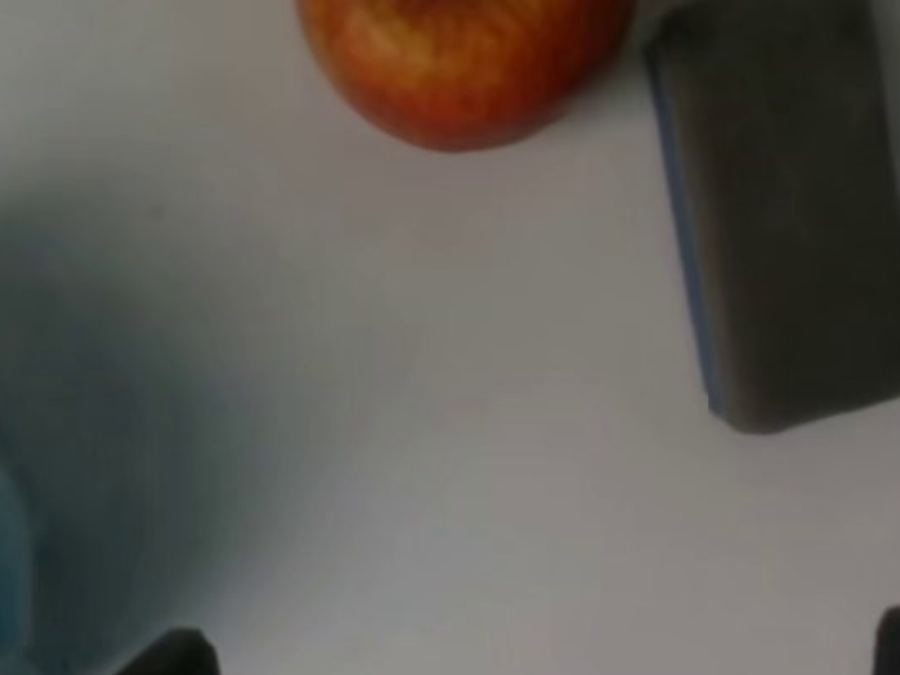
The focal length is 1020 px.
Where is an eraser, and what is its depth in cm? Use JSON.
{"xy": [788, 211], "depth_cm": 25.6}
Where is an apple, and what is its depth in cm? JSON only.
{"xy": [460, 59], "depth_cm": 20.8}
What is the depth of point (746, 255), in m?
0.26
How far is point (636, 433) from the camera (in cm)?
27.9
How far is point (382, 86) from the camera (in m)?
0.21
